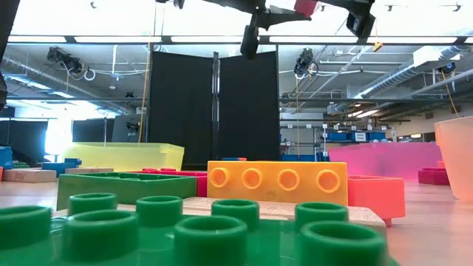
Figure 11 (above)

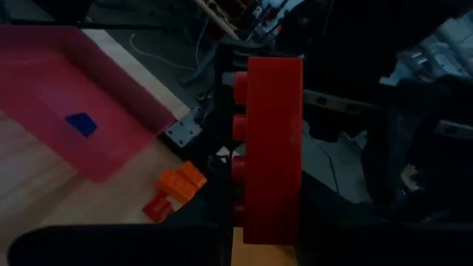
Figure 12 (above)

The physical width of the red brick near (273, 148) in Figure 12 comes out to 19 mm.
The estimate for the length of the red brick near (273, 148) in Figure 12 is 65 mm.
